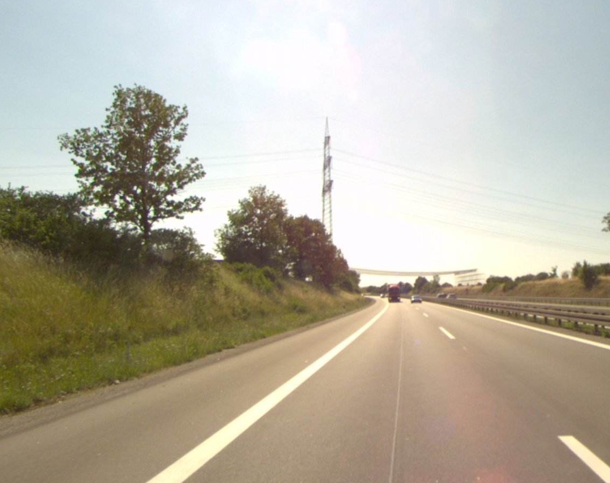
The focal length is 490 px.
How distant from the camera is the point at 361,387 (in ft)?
28.8

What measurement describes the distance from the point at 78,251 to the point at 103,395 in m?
11.7

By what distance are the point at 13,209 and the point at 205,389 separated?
1561 cm

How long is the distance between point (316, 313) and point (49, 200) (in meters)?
19.4

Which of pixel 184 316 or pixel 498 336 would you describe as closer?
pixel 498 336

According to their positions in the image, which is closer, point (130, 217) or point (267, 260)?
point (130, 217)

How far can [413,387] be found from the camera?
8.29 meters

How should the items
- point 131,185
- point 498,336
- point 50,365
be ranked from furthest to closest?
point 131,185, point 498,336, point 50,365

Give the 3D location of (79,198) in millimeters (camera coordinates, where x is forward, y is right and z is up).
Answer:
(24523, -9467, 1678)

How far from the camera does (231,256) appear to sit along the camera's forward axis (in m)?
49.4

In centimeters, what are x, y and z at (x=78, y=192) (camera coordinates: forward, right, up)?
(2982, -1153, 239)

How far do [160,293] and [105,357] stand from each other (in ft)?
27.1

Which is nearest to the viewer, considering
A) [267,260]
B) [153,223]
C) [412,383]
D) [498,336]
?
[412,383]

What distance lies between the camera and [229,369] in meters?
12.2

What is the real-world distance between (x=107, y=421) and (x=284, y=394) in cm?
263

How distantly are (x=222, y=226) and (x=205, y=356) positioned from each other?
35570 millimetres

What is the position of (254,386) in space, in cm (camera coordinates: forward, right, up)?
(961, -89, -281)

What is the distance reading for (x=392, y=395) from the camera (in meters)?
7.87

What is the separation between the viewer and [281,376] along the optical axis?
1071 cm

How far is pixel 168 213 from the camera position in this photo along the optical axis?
27.8 m

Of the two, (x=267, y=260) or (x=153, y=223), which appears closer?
(x=153, y=223)

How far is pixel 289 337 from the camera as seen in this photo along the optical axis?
21729mm

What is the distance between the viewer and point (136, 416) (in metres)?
7.71
